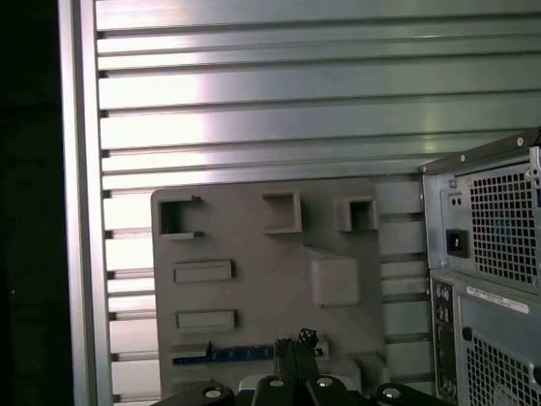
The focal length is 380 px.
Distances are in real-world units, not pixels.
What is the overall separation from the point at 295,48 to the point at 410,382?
348mm

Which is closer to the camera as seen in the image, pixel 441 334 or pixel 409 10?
pixel 441 334

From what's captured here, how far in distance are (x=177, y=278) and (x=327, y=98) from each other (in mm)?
227

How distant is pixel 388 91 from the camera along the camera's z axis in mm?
382

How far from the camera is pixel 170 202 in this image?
1.145 ft

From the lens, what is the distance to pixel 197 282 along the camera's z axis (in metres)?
0.36

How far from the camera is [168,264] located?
36.4cm

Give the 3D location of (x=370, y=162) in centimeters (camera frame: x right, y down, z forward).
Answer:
(9.9, -4.0, 37.9)

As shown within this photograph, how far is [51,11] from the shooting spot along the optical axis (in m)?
1.19

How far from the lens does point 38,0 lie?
119.2cm

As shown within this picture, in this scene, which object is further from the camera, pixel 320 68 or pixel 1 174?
pixel 1 174

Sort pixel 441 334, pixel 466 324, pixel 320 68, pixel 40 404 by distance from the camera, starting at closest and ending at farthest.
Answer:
1. pixel 466 324
2. pixel 441 334
3. pixel 320 68
4. pixel 40 404

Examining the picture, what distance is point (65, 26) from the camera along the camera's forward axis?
37.7 centimetres

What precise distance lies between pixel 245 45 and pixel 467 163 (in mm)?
235

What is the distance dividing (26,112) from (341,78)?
1.17 meters

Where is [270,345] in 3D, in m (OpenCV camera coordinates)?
(0.000, 0.135, 0.362)

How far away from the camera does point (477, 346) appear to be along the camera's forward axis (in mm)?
288

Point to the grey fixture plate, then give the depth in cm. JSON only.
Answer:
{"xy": [252, 260], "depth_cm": 36.6}
